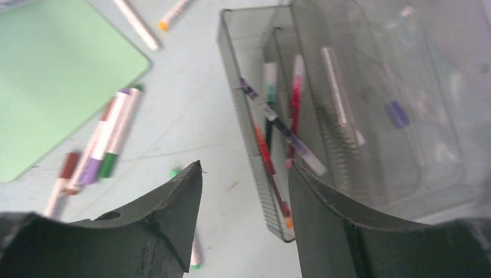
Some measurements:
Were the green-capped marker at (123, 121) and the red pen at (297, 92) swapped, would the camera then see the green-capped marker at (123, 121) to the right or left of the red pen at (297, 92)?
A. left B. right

B

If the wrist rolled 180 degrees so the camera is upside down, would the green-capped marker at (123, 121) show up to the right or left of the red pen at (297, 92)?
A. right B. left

A

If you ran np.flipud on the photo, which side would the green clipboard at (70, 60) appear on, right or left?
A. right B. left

B

